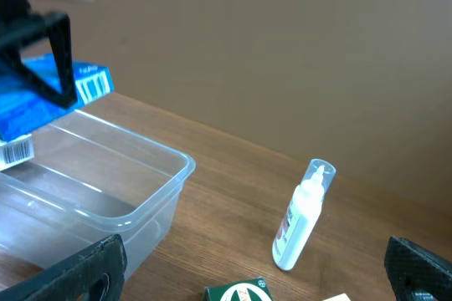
[request] From the wrist camera's view, which side of the bottle at (303, 212) faces toward the gripper: right or left?
[reply] Left
[request] If this image were projected onto a see-through screen, is the bottle at (303, 212) on the left or right for viewers behind the screen?
[reply] Left
